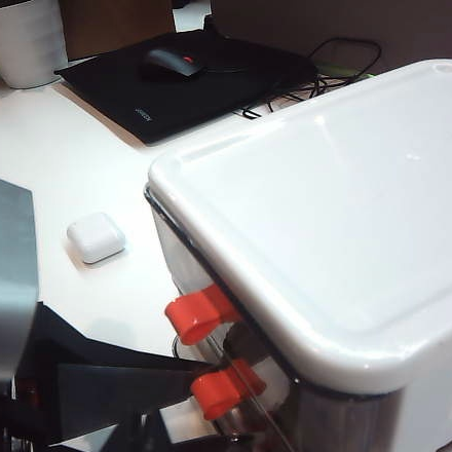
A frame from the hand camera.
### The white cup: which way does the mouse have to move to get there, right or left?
Left.

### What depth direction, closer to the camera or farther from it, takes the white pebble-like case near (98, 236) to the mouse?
Farther.

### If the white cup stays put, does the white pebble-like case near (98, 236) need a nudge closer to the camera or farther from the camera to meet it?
Farther.

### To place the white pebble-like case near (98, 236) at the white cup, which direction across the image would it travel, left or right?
Left.

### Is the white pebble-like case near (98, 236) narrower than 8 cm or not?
Yes.

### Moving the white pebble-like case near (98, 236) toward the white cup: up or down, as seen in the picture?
Up.

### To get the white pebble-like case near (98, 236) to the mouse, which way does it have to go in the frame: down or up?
Up.

